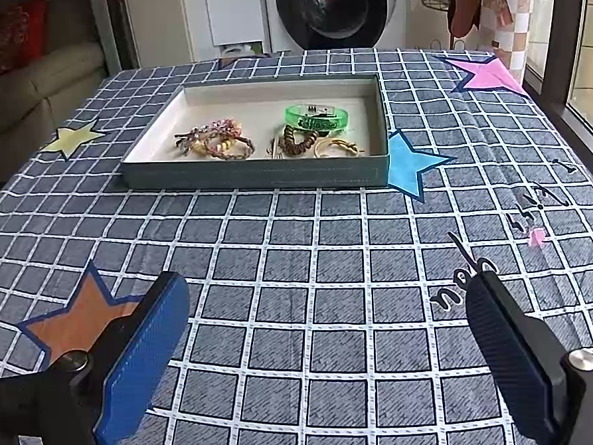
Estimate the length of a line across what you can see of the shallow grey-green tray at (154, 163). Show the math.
Real size ≈ 30.0 cm
Edge pixels: (140, 135), (385, 130)
Size in the image = sqrt((385 - 140)^2 + (135 - 130)^2) = 245 px
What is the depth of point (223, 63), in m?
0.731
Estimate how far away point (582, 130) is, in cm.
114.9
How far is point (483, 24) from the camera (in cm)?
121.6
